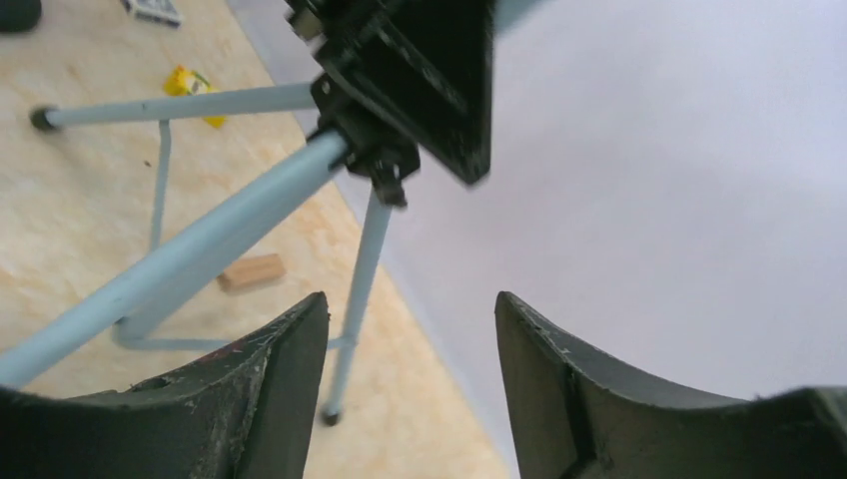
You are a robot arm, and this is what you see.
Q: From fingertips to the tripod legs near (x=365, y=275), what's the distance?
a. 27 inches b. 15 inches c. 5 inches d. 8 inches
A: c
